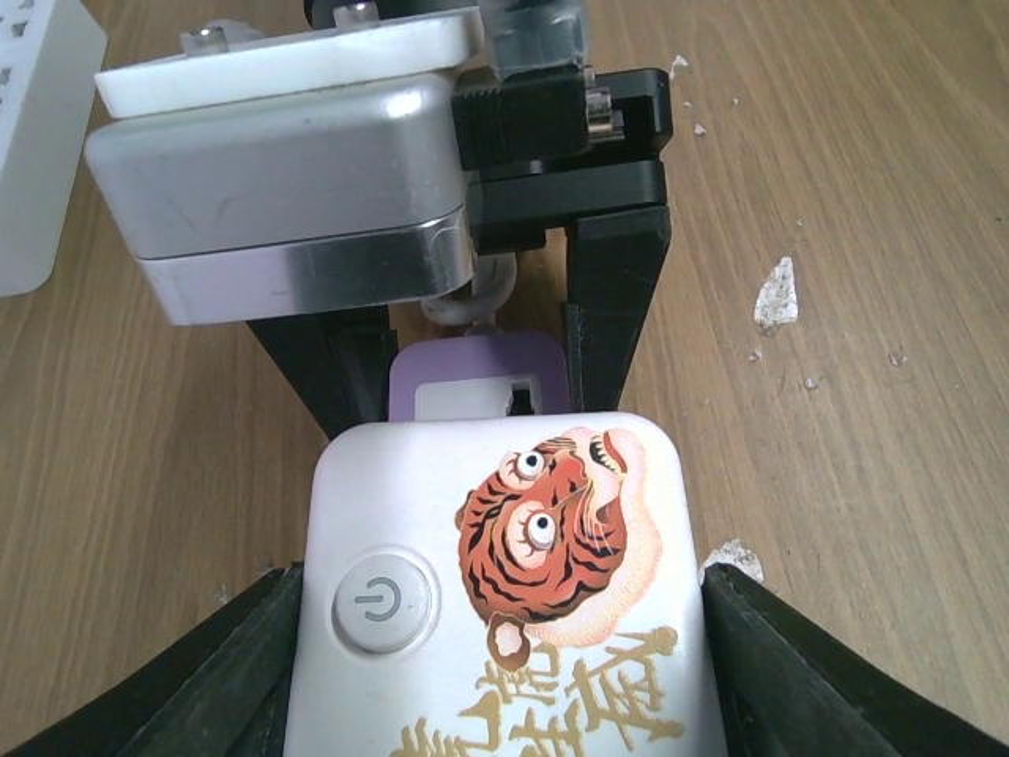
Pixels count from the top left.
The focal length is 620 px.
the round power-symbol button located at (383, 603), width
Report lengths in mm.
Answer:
13 millimeters
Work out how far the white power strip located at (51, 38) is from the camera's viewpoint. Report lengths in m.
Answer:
0.267 meters
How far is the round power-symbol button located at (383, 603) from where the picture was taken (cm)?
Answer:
8.2 centimeters
